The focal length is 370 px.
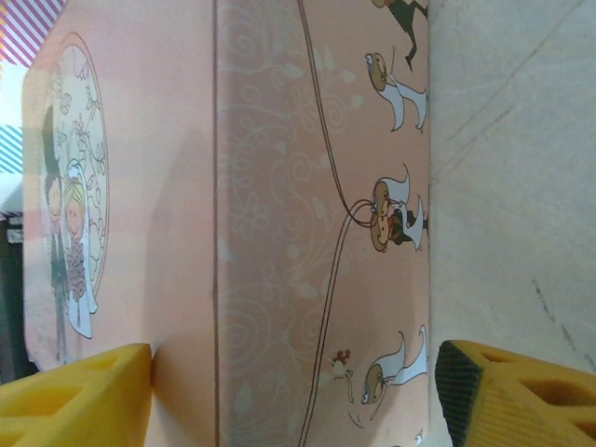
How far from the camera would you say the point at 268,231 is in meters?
0.077

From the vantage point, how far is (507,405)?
0.064 metres

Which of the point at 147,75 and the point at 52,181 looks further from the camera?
the point at 52,181

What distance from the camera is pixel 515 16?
0.107 metres

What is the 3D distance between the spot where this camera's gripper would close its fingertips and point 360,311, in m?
0.022

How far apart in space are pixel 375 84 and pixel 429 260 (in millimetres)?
62

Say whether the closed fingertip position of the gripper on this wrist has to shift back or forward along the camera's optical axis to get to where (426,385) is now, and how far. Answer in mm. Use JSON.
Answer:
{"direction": "forward", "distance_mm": 33}

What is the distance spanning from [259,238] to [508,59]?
9.5cm

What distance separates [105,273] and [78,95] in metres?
0.070

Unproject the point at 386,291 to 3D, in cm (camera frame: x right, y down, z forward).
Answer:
(2.7, 2.0, 10.9)

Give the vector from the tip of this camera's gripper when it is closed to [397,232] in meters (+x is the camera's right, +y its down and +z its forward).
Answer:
(0.030, -0.033, 0.020)

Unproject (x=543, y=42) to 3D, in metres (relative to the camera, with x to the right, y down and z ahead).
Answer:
(0.071, -0.052, 0.102)

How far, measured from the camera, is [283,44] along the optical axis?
81 mm

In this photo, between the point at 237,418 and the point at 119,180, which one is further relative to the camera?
the point at 119,180

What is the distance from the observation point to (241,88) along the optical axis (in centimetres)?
7.4

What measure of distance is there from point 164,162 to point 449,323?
10.3 cm

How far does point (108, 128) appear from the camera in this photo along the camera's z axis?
0.115 metres

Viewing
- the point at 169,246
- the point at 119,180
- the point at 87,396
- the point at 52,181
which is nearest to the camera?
the point at 87,396

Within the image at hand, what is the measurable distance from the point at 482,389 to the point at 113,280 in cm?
10.5

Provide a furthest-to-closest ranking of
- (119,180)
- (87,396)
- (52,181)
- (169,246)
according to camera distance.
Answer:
(52,181)
(119,180)
(169,246)
(87,396)

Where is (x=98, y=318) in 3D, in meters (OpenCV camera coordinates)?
(-0.068, 0.033, 0.126)

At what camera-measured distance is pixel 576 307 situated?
0.321ft

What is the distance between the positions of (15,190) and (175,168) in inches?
22.32

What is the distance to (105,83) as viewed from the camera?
116 mm

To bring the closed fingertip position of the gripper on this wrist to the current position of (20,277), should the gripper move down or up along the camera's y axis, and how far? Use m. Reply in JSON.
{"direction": "down", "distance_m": 0.035}

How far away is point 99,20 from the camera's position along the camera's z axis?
0.119m

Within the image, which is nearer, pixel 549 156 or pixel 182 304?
pixel 182 304
